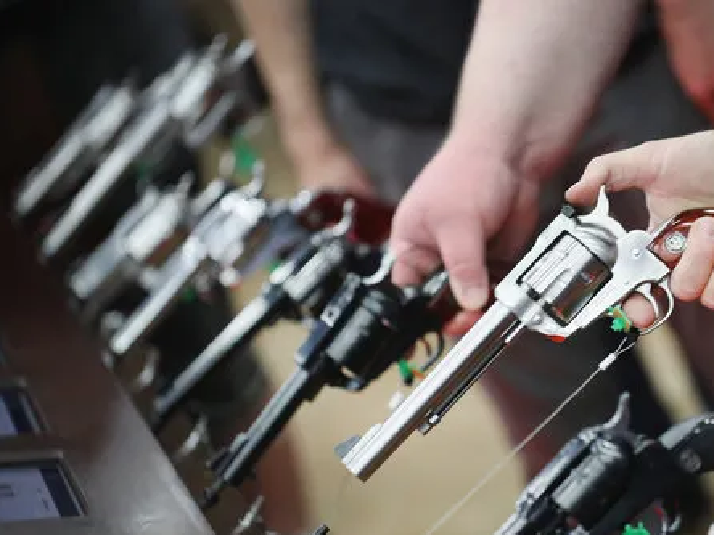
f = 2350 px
<question>Depth-wise, which is further back, the stainless steel revolver at x=155, y=134 or the revolver barrel at x=436, y=391?</question>
<answer>The stainless steel revolver</answer>
<question>In this picture, how far from the camera is the revolver at x=568, y=304?</question>
<answer>Approx. 4.6 ft</answer>
<question>narrower than 0.04 ft, the revolver barrel at x=436, y=391? Yes or no?</question>
<answer>No</answer>
